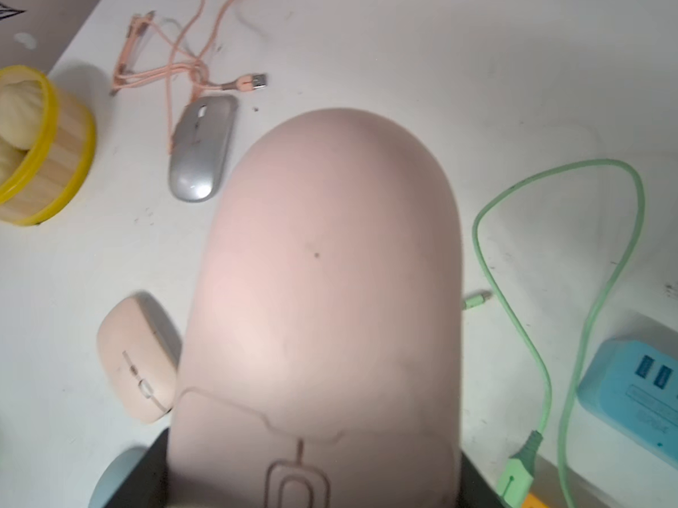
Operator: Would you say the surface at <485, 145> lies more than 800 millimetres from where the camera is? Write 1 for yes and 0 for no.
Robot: 0
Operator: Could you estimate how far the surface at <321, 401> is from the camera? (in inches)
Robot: 2.6 inches
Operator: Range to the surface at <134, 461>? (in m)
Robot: 0.324 metres
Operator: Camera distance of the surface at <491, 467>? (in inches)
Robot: 11.3 inches
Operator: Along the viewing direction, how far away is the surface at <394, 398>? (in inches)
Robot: 2.6 inches
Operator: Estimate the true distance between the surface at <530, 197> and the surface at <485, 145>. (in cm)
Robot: 5.4 centimetres
